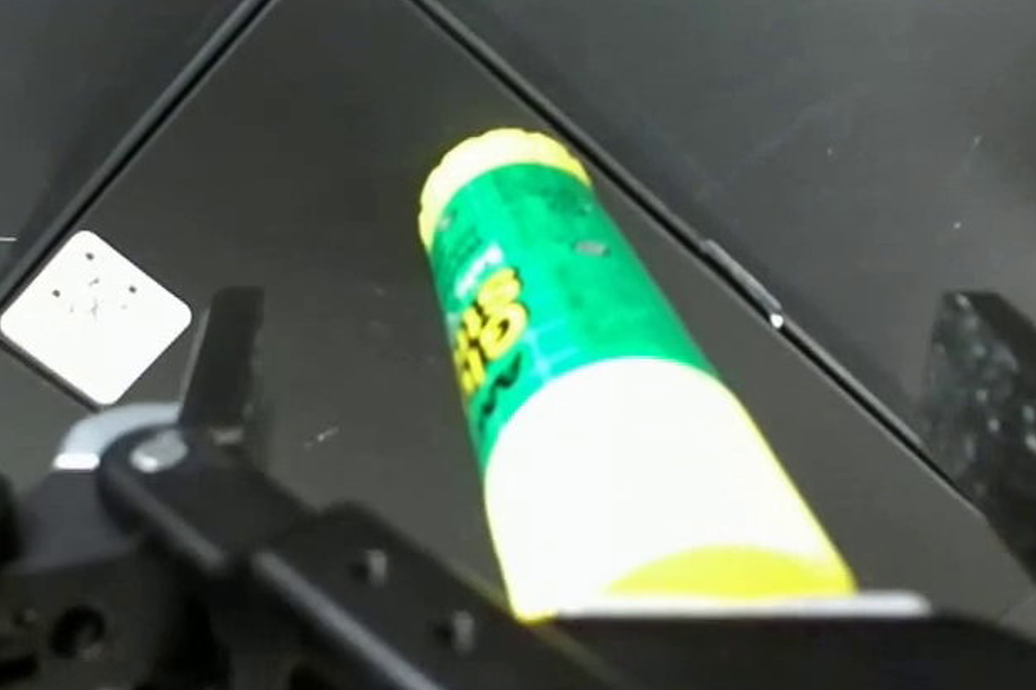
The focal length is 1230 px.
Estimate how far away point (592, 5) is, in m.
0.281
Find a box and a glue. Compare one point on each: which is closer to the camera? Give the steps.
Box: pixel (341, 77), depth: about 20.5 cm
Glue: pixel (589, 365), depth: about 13.2 cm
Compare the depths: 13.2 < 20.5
Closer to the camera: glue
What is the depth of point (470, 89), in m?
0.207
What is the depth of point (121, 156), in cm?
21.0
